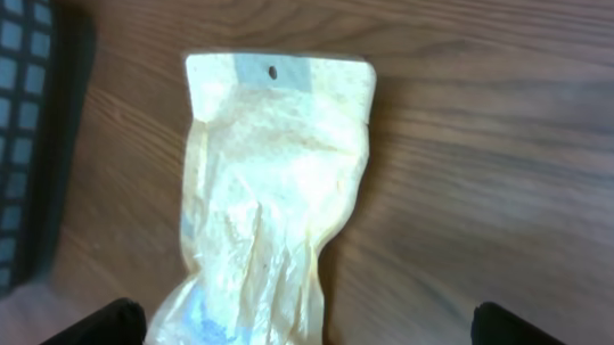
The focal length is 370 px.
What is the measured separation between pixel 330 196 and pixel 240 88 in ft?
0.338

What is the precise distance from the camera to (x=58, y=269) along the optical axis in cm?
43.6

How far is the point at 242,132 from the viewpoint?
8.87 inches

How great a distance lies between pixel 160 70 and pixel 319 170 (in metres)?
0.219

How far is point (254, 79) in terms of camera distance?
23.6cm

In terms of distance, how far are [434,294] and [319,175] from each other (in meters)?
0.088

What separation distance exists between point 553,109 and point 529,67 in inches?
0.92

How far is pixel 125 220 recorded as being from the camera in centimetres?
35.9

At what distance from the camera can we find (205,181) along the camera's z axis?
0.237 m

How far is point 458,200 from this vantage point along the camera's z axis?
0.189 m

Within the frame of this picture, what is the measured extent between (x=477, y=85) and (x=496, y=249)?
83 mm

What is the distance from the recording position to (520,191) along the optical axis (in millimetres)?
174

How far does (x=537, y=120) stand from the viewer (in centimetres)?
17.1

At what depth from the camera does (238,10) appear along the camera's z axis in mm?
285

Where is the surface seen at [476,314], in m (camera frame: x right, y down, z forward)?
(0.044, 0.037, 0.093)

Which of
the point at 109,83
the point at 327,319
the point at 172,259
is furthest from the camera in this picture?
the point at 109,83

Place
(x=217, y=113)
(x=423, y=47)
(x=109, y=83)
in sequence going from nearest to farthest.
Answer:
(x=423, y=47)
(x=217, y=113)
(x=109, y=83)

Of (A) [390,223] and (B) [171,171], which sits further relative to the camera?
(B) [171,171]

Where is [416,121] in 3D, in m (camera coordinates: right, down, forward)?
(0.061, -0.028, 0.204)

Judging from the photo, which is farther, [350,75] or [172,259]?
[172,259]

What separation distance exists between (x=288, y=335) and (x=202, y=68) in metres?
0.186

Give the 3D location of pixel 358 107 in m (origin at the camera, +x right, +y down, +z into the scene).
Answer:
(0.026, -0.033, 0.187)

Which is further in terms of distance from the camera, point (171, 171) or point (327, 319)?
point (171, 171)
